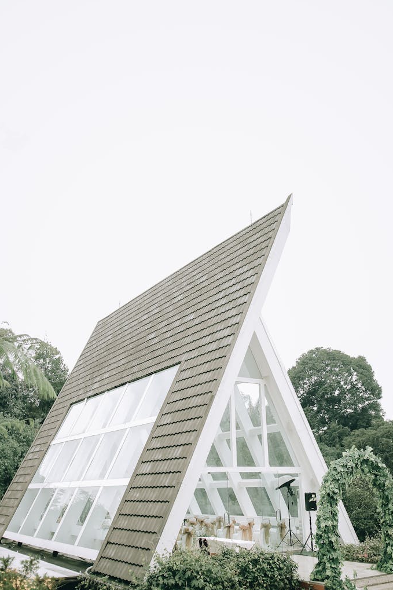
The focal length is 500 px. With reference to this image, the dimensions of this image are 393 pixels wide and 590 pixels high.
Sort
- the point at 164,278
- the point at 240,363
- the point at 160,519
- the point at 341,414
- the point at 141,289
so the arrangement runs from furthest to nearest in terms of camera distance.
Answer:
the point at 141,289, the point at 341,414, the point at 164,278, the point at 240,363, the point at 160,519

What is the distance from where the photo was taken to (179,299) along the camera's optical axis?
980cm

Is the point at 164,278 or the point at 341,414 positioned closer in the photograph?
the point at 164,278

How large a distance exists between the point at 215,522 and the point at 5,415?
64.1 feet

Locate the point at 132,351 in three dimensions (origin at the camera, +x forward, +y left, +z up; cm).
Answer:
(991, 128, -113)

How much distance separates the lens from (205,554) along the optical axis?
18.8 feet

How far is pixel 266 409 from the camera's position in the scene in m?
8.52

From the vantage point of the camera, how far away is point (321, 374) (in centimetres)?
3265

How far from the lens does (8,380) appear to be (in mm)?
28483

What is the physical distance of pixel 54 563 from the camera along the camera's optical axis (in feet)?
23.2

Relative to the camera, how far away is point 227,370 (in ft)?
21.6

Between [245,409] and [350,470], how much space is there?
7.03ft

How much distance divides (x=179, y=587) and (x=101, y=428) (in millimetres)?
3840

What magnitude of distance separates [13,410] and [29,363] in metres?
18.3

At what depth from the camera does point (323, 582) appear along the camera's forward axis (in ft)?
19.6

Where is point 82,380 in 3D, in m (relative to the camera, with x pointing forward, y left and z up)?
(11.56, 2.65, -1.99)

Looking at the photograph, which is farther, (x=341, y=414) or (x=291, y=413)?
(x=341, y=414)

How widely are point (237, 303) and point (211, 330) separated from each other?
1.87 feet

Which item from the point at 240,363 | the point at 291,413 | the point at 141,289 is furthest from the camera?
the point at 141,289

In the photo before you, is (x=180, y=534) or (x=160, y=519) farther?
(x=180, y=534)

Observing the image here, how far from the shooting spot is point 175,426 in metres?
6.64

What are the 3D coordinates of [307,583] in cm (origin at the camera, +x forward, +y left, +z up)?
(611, -137, -357)

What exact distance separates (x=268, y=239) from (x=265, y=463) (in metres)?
3.64
